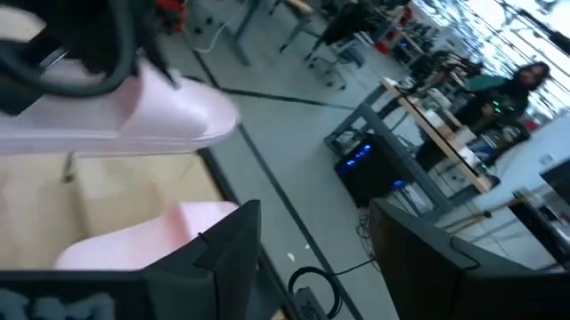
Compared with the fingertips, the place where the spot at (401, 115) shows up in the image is higher.
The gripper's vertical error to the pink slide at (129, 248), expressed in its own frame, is 16 cm down.
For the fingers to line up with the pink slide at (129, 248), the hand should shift 20 cm left.
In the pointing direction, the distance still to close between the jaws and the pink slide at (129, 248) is 18 cm.
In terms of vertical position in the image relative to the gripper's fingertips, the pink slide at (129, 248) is further down.
